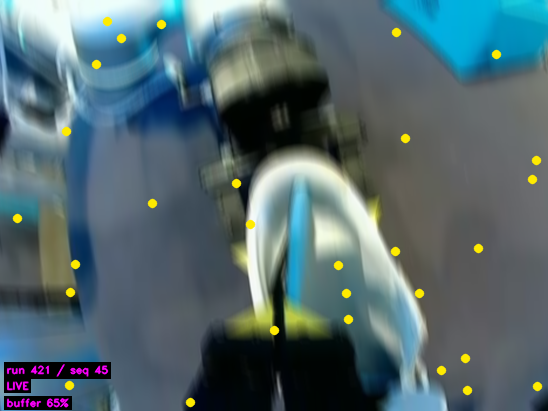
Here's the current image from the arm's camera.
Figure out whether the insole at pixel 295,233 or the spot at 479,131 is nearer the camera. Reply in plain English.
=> In the comparison between the spot at 479,131 and the insole at pixel 295,233, the closer to the camera is the insole at pixel 295,233.
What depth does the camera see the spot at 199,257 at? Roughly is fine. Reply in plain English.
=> Seen from the camera, the spot at 199,257 lies at a depth of 0.25 m.
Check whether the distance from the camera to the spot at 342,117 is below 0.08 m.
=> nope
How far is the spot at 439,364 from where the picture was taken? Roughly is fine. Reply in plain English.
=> Judging by eye, the spot at 439,364 is 0.17 m from the camera.
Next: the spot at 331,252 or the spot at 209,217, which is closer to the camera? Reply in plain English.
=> When the spot at 331,252 and the spot at 209,217 are compared by distance to the camera, the closer is the spot at 331,252.
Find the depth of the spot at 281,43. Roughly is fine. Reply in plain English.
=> The z-distance from the camera to the spot at 281,43 is 0.11 m.
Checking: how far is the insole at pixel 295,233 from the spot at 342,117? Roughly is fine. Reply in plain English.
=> The actual distance between the insole at pixel 295,233 and the spot at 342,117 is close to 0.11 m.
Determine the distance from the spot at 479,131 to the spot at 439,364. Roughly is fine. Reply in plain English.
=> Going straight from the spot at 479,131 to the spot at 439,364 covers 0.27 m.
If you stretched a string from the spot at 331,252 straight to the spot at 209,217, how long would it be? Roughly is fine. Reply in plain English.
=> The straight-line distance between the spot at 331,252 and the spot at 209,217 is 0.16 m.
